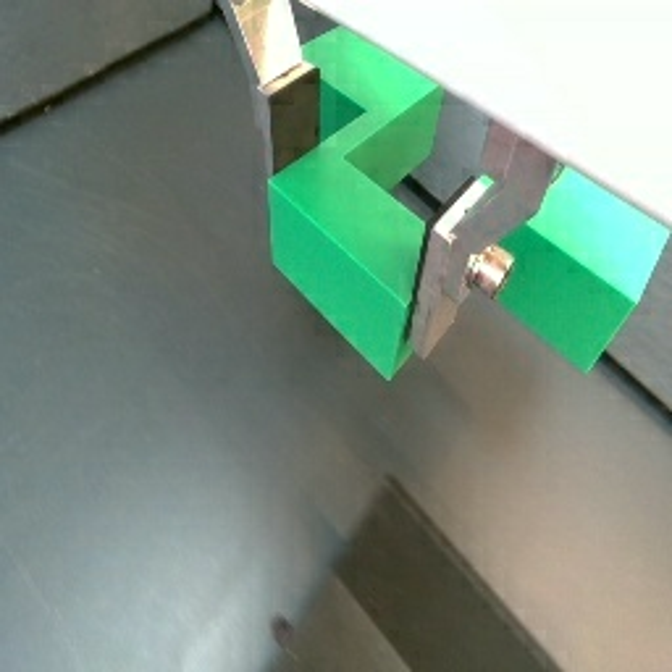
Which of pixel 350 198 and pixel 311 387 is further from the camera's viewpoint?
pixel 311 387

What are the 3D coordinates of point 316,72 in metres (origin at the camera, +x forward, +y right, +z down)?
(0.150, -0.004, -0.074)

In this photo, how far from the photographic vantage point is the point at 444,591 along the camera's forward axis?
0.151 m

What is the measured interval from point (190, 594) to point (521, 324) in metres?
0.209

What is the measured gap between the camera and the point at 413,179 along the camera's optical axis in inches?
11.18

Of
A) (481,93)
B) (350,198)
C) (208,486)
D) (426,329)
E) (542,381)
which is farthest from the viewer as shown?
(542,381)

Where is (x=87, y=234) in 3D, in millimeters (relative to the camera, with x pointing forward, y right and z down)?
(229, -135, -44)

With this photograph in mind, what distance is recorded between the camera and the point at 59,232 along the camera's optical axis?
227mm

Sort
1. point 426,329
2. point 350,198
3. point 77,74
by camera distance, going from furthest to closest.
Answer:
point 77,74, point 350,198, point 426,329

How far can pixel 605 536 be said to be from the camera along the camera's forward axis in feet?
0.660

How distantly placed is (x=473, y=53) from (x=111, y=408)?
186 millimetres

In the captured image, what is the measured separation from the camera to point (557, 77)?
6.2 cm

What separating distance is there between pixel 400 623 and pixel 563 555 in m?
0.091

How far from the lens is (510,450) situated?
213 mm

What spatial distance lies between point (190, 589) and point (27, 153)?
0.720ft

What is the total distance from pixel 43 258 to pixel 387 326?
0.633 feet

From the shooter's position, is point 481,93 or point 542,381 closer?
point 481,93

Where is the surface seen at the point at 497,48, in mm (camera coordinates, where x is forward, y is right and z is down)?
(66, 27, -35)

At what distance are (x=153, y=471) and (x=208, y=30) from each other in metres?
0.268

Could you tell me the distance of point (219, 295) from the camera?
0.740 feet

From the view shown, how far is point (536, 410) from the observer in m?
0.225

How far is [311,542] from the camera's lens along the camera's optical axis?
18.1 centimetres

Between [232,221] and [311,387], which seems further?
[232,221]
